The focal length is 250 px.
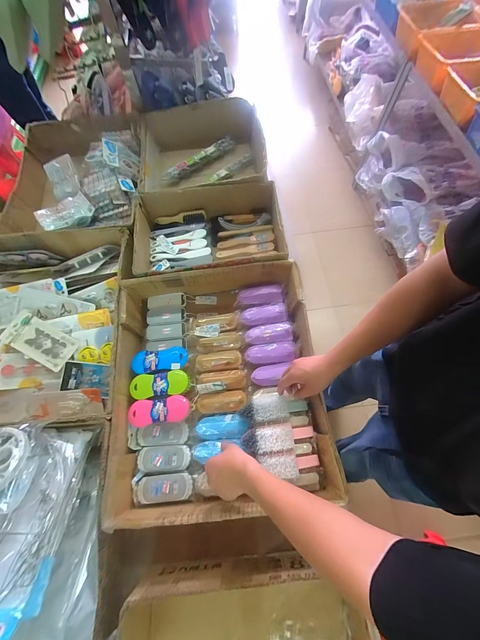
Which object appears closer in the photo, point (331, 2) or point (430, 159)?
point (430, 159)

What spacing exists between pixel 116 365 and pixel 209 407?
0.258 m

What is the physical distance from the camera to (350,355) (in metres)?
0.501

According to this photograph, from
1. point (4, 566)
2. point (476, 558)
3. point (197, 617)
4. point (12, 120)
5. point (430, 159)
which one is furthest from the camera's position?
point (12, 120)

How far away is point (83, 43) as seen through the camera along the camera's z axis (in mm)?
1068

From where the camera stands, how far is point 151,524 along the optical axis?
50.1 cm

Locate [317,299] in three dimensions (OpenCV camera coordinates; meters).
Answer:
(0.496, -0.129, 1.604)

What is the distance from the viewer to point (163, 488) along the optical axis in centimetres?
59.6

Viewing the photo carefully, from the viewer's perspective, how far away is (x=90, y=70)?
104.0cm

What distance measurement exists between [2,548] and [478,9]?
2425 mm

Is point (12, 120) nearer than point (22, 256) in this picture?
No

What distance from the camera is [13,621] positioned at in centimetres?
35.7

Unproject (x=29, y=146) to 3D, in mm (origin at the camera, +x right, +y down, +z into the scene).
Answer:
(-861, -710, 1031)

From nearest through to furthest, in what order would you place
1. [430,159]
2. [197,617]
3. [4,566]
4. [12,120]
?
[4,566] < [197,617] < [430,159] < [12,120]

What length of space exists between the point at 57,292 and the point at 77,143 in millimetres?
726

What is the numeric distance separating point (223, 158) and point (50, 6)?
0.686 m

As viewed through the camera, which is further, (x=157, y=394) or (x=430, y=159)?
(x=430, y=159)

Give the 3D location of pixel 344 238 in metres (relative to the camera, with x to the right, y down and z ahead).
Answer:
(0.725, -0.561, 1.744)

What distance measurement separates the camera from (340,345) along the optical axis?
51.1cm

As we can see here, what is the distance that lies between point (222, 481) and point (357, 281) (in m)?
1.510

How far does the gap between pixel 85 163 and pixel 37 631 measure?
4.153ft

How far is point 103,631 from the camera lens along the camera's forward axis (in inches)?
18.67

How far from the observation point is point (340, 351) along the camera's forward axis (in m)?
0.510
